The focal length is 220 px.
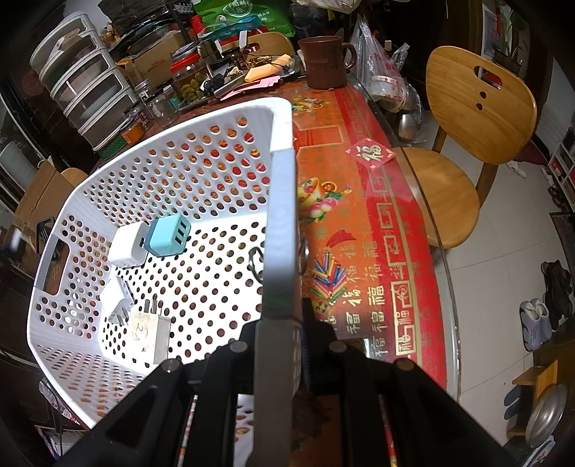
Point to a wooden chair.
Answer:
[467, 119]

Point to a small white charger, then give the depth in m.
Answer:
(116, 298), 0.193 m

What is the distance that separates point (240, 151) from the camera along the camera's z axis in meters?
0.17

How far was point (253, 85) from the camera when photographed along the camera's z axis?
409 millimetres

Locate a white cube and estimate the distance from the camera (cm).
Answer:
(128, 246), 21.8 cm

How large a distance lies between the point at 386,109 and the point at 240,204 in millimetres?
699

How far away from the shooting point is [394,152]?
245mm

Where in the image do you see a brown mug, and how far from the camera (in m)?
[325, 60], 0.315 m

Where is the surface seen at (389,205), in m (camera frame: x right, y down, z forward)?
(0.109, -0.043, 0.210)

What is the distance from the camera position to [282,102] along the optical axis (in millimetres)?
114

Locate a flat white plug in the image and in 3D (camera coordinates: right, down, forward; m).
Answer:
(147, 332), at (-0.131, 0.082, 0.170)

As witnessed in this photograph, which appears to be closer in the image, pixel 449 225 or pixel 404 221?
pixel 404 221

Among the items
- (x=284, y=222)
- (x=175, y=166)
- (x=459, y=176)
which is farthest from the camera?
(x=459, y=176)

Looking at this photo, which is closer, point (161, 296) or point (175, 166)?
point (175, 166)

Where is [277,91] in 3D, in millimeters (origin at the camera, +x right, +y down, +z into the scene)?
(-15, -344, 404)

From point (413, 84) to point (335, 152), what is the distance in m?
1.80

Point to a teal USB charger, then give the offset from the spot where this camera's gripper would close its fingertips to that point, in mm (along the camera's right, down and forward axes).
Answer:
[168, 235], offset (-124, -47, 81)

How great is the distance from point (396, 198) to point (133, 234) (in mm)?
310

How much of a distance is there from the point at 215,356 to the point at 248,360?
0.47 inches

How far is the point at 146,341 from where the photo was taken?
0.17m

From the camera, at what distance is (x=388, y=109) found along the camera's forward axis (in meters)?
0.60

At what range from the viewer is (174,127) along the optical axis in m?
0.15

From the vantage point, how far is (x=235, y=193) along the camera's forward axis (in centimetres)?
20.9
